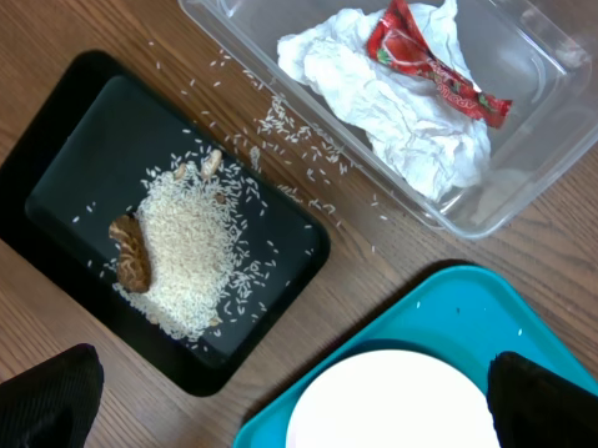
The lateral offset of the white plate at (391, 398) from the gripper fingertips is 0.08 metres right.
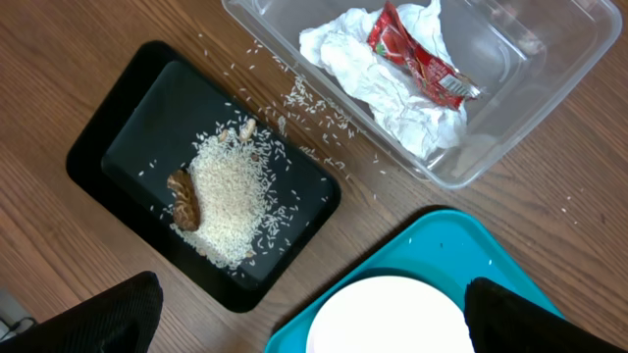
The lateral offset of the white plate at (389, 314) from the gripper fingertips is 0.08 metres right.
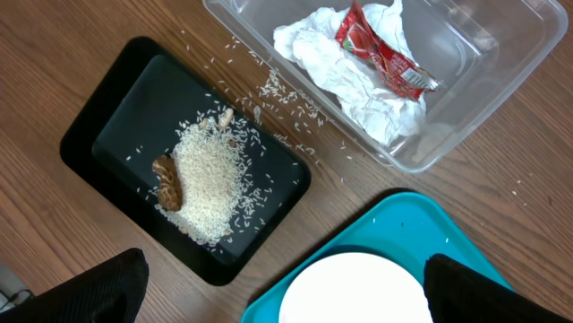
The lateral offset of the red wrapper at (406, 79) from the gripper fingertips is 0.12 metres right.
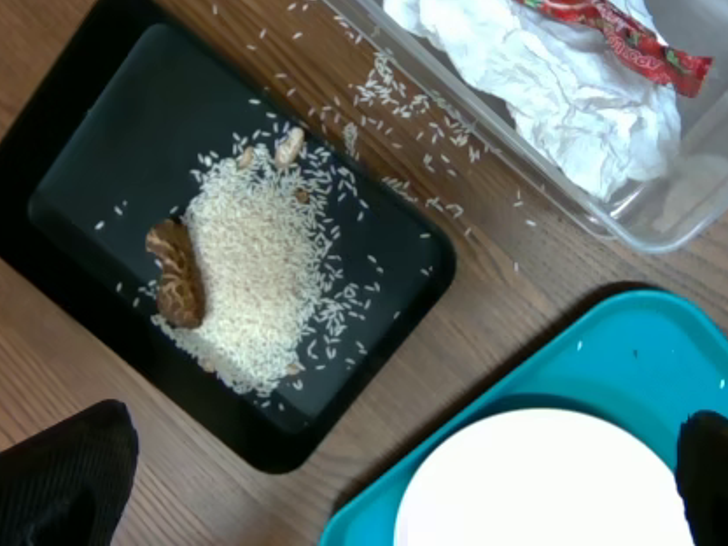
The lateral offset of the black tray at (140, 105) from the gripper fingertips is 0.18 metres left.
